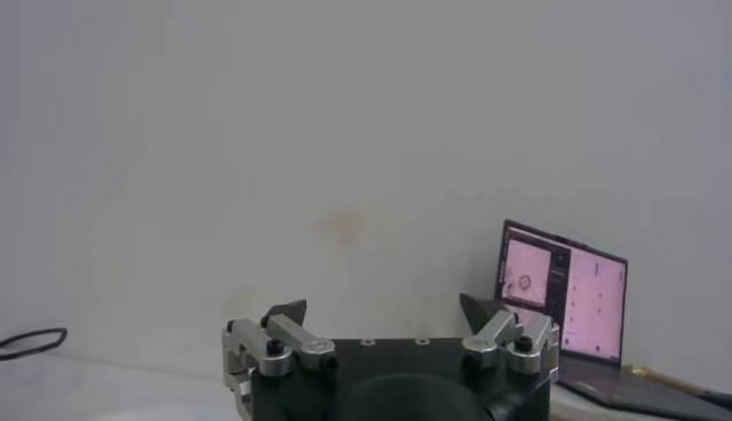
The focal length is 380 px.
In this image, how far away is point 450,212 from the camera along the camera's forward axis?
2.723 feet

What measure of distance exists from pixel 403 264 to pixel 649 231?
71.8 centimetres

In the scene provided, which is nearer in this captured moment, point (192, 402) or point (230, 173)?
point (192, 402)

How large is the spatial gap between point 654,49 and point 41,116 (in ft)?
4.661

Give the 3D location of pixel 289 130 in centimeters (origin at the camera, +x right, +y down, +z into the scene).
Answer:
(-15.4, -16.9, 73.5)

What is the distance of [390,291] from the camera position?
78.1 centimetres

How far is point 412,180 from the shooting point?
2.642ft

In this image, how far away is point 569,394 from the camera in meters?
0.498

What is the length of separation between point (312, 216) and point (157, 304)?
31.3cm

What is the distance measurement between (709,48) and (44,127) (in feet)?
5.387

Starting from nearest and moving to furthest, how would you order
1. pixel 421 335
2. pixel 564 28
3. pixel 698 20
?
1. pixel 421 335
2. pixel 564 28
3. pixel 698 20

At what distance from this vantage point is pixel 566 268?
789mm

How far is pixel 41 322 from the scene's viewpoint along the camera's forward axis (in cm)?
59.6

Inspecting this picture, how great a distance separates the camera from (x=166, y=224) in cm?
66.3

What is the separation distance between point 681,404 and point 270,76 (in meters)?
0.894

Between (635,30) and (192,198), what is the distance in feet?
3.893

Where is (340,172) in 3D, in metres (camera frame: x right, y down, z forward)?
(-0.058, -0.091, 0.760)

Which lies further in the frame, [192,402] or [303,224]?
[303,224]

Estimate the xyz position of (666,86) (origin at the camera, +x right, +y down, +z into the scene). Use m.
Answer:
(0.827, -0.365, 1.037)

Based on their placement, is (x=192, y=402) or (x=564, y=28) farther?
(x=564, y=28)

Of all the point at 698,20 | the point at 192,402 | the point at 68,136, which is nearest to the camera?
the point at 192,402

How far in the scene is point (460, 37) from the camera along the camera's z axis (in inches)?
33.60

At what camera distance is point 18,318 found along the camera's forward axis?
1.928 ft
